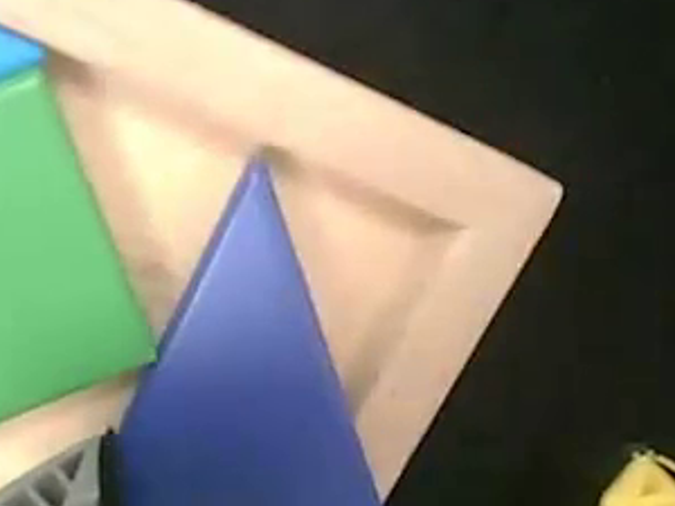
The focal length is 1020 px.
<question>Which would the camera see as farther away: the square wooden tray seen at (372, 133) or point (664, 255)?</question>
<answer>point (664, 255)</answer>
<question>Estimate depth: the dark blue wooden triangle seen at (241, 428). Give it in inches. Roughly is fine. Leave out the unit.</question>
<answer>5</answer>
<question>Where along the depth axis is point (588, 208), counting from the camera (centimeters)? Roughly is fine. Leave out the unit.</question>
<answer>14</answer>
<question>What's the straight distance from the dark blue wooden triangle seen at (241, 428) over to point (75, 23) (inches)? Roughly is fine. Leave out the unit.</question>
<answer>2</answer>
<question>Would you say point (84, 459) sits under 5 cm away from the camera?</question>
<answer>Nope.</answer>
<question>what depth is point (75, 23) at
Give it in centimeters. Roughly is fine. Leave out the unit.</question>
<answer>11</answer>
